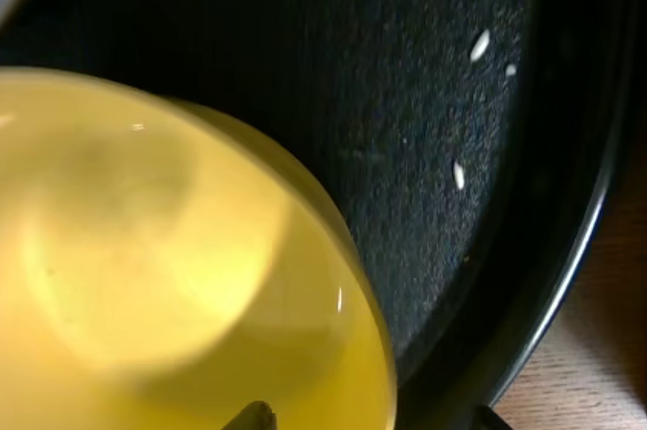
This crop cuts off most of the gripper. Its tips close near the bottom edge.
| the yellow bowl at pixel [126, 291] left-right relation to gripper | Left. |
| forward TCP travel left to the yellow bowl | 0.05 metres. |
